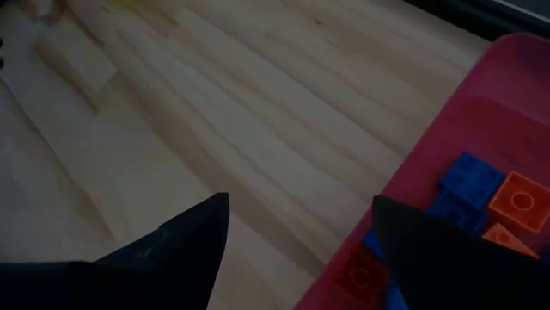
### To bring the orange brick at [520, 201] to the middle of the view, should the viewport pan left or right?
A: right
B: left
A

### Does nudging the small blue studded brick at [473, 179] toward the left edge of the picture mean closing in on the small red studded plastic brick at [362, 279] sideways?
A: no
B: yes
B

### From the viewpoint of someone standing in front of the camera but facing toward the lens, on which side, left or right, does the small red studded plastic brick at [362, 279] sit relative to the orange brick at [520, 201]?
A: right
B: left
A

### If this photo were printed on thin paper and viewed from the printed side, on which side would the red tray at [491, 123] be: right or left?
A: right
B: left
A

